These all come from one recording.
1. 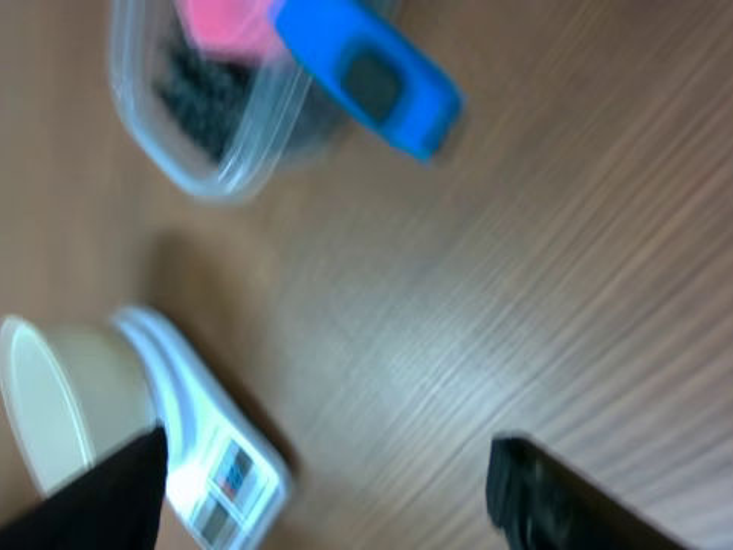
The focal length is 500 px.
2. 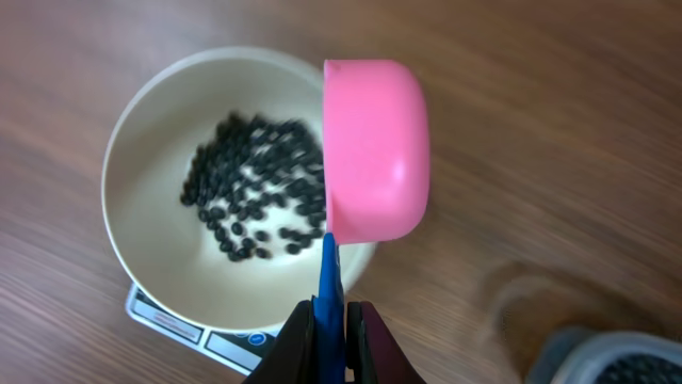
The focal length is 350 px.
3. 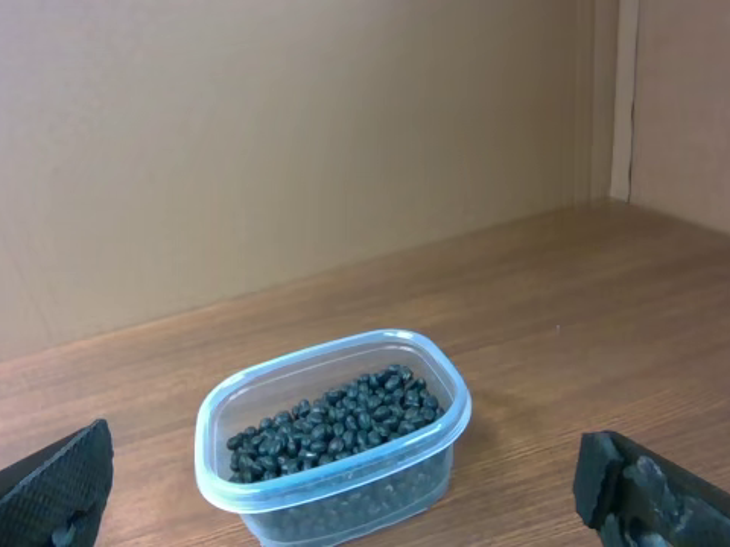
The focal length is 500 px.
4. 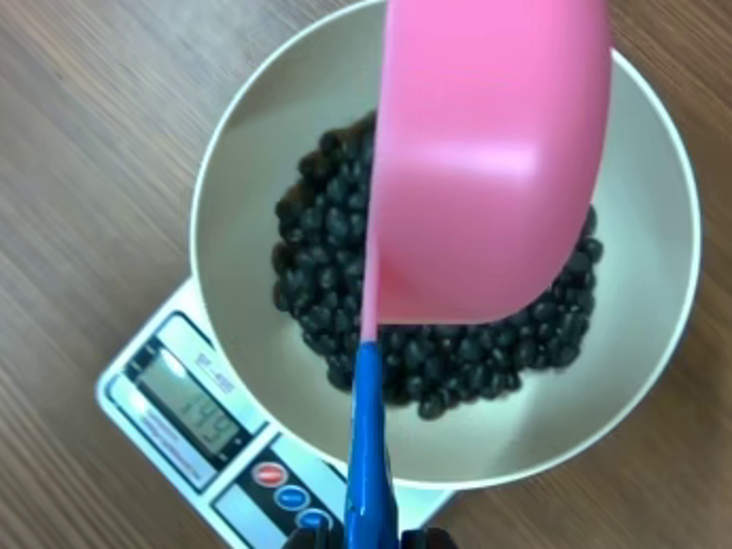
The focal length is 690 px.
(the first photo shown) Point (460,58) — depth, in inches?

approximately 8.4 inches

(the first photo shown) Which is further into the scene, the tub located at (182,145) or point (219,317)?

point (219,317)

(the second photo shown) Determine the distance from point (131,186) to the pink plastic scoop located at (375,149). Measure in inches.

approximately 7.4 inches

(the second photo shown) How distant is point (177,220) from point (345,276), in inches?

approximately 5.5 inches

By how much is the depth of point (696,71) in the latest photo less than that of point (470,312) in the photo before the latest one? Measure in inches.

6.8 inches

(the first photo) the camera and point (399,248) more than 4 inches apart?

yes

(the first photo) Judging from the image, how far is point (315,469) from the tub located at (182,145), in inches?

approximately 8.8 inches

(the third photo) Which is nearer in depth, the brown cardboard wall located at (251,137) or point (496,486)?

point (496,486)

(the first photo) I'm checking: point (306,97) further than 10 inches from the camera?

no

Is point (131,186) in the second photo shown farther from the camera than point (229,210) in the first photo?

no

